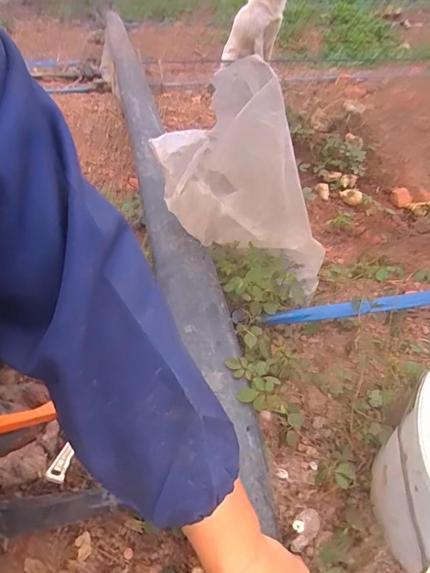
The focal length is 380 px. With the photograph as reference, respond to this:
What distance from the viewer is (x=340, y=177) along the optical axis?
1.147 metres

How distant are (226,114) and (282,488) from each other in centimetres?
52.0

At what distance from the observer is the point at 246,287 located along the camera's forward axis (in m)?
0.578

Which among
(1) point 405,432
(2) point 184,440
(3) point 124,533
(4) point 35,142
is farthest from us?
(3) point 124,533

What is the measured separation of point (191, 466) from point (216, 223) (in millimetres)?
441

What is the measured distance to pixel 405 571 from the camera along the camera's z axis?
46.7 centimetres

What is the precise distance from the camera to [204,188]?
0.599m

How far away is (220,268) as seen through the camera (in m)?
0.660

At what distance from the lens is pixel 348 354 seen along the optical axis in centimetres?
67.1

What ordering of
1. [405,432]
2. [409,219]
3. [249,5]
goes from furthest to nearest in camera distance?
1. [249,5]
2. [409,219]
3. [405,432]

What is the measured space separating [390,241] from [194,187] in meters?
0.634

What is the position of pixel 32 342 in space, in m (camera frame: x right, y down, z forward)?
(-0.117, 0.036, 0.246)

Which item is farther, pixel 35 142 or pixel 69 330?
pixel 69 330

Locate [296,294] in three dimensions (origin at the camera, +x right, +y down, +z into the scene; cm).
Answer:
(15.2, 1.6, 71.0)

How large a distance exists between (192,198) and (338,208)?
25.32 inches

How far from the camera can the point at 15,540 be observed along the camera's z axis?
45.8 centimetres

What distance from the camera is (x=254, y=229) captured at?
605mm

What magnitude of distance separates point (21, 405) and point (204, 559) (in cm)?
36.6

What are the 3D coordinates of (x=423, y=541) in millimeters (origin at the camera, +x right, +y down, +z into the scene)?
(206, 252, 378)

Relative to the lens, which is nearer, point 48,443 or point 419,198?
point 48,443

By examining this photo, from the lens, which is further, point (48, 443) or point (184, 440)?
point (48, 443)

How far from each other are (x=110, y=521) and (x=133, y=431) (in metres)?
0.297

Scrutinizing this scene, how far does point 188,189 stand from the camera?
624mm
